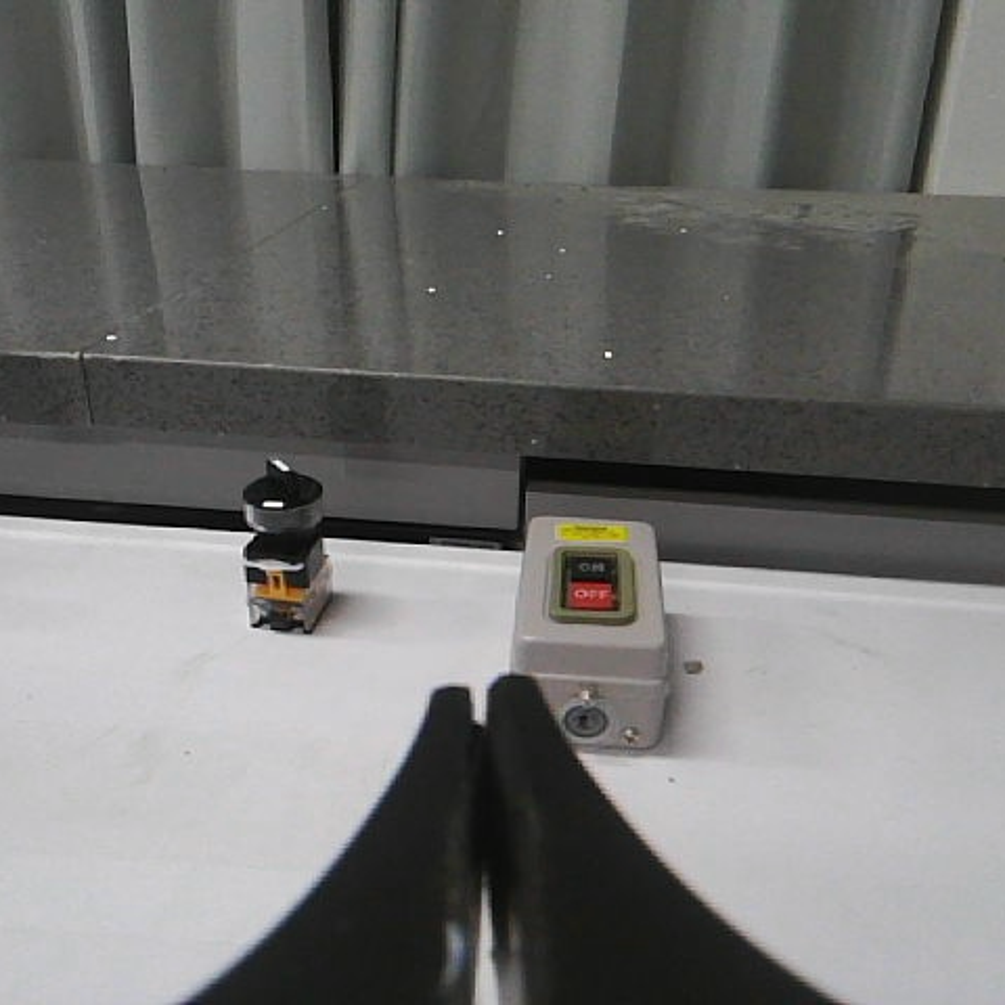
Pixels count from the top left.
**distance camera the grey box at (587, 631)**
about 38.3 centimetres

**Does the grey box at (587, 631) fit in 2.6 centimetres of space side to side?**
nope

